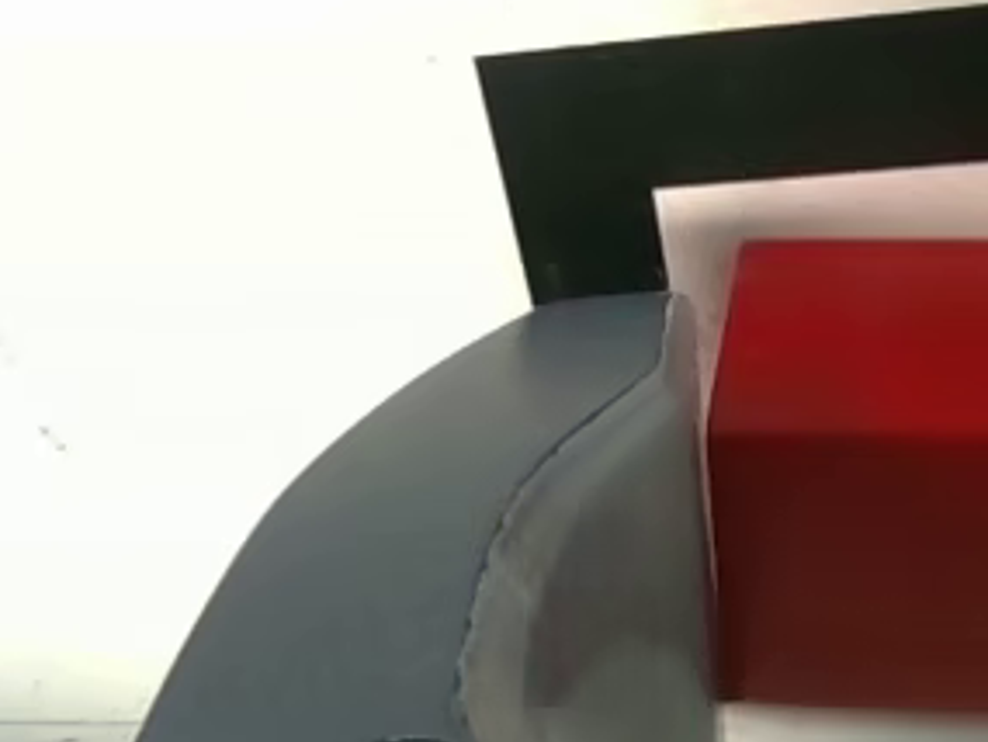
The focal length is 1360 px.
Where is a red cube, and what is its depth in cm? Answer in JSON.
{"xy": [910, 428], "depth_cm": 13.2}
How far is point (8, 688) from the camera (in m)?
0.233
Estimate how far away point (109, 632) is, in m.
0.221
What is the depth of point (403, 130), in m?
0.162
